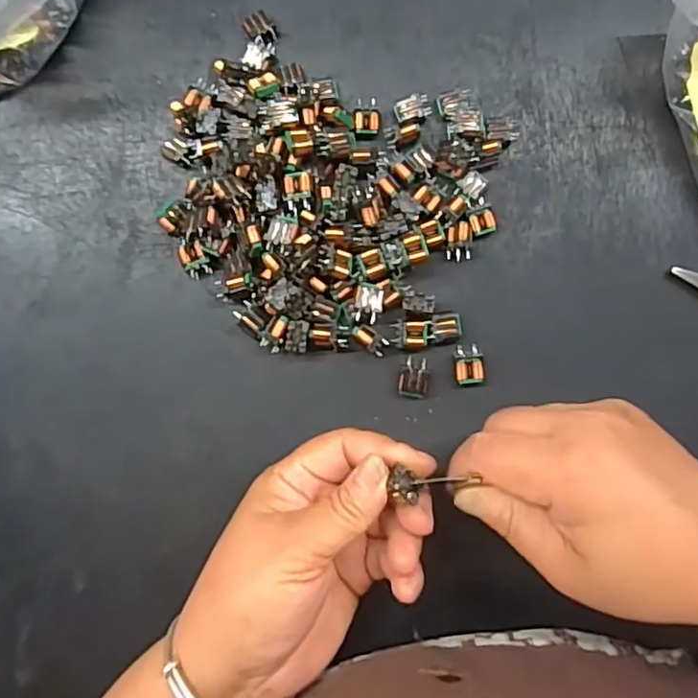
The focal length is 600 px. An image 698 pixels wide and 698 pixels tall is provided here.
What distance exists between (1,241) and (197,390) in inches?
5.37

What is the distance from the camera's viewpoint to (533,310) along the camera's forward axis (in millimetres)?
324

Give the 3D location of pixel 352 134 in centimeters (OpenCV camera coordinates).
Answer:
(0.3, -12.1, 31.7)

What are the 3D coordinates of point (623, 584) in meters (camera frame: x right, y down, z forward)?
(0.103, 0.084, 0.233)

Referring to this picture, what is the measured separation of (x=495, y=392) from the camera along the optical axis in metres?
0.321

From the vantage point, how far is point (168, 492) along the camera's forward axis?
34.1 cm

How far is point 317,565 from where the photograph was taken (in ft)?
0.860

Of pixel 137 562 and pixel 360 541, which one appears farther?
pixel 137 562

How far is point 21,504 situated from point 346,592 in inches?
6.88

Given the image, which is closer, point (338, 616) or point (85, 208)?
point (338, 616)

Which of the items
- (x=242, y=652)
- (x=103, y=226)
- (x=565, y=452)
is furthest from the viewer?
(x=103, y=226)

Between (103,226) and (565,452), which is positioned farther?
(103,226)

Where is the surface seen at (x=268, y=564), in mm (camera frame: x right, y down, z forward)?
(-29, 80, 261)

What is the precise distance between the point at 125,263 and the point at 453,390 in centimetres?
19.1

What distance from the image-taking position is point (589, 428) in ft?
0.794

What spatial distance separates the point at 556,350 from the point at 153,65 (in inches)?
10.97

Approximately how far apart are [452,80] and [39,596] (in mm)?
346

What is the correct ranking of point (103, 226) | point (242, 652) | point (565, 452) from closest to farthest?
point (565, 452) < point (242, 652) < point (103, 226)

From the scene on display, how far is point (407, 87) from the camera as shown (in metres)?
0.319

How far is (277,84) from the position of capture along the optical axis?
1.019ft

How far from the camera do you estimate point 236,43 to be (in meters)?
0.325

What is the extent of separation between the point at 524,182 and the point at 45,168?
0.879 feet

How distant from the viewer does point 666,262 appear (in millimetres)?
315
